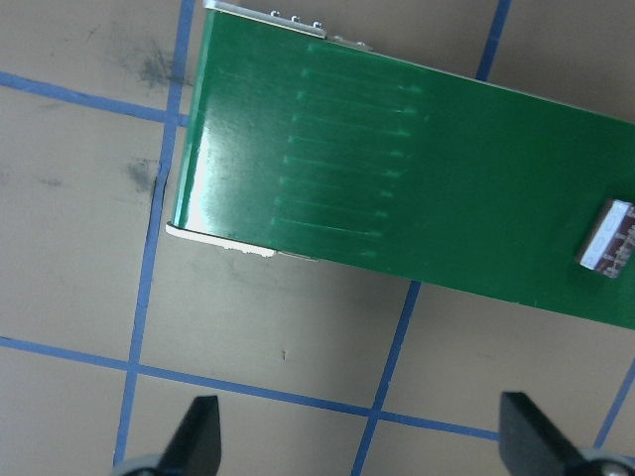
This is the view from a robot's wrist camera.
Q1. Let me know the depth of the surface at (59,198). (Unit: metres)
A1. I'd estimate 0.395 metres.

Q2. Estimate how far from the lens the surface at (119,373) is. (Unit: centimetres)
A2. 44.0 centimetres.

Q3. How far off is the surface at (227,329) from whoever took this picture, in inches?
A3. It's roughly 17.0 inches from the lens.

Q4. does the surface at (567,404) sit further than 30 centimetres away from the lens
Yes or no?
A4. Yes

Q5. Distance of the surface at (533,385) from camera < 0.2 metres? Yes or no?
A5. No

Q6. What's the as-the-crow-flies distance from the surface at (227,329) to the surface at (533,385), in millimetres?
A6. Somewhere around 307 millimetres.

